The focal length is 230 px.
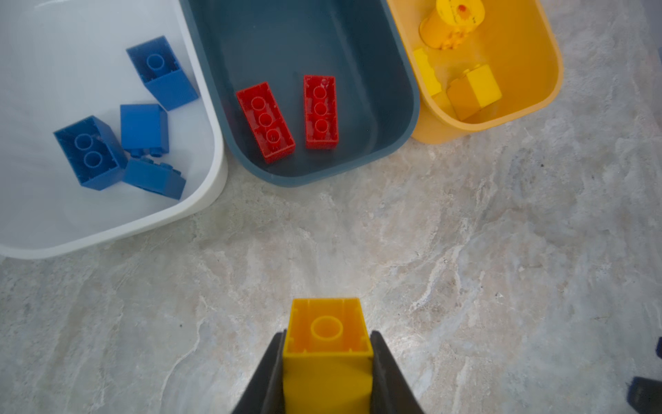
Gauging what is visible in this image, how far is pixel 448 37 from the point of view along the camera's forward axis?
0.267m

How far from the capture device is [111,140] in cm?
20.4

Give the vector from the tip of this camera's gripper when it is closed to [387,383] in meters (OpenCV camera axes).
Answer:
(0.019, -0.005, -0.027)

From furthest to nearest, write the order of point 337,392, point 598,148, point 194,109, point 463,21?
1. point 598,148
2. point 463,21
3. point 194,109
4. point 337,392

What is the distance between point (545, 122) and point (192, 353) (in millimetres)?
478

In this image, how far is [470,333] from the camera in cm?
25.5

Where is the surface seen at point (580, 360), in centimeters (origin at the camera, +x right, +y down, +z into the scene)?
(30.0, 16.3, 27.3)

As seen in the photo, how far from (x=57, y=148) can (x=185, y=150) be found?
0.349ft

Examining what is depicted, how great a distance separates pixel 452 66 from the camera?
0.938 ft

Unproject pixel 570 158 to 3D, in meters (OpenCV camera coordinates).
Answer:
(0.320, -0.065, 0.304)

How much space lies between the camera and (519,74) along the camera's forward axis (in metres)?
0.265

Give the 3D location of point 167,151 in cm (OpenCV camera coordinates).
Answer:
(-15.0, -5.4, 22.0)

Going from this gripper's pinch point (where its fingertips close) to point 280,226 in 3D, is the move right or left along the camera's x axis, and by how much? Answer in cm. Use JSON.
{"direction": "left", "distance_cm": 4.5}

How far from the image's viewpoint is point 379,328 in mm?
239

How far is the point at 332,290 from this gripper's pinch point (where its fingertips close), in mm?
144

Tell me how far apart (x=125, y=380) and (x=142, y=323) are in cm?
4.5

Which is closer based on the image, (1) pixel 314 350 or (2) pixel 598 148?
(1) pixel 314 350

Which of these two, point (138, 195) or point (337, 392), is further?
point (138, 195)

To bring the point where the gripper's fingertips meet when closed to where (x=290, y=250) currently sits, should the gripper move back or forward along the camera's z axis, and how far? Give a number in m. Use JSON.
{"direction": "forward", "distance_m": 0.139}

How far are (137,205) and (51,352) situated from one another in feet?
0.426

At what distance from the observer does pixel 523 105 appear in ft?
0.808

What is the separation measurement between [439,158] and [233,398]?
0.312 meters

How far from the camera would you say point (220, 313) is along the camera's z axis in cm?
21.7

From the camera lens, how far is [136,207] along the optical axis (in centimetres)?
21.3

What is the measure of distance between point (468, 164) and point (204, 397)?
0.355 m

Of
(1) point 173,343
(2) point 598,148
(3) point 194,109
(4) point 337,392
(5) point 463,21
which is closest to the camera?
(4) point 337,392

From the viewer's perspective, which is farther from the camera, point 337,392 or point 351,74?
point 351,74
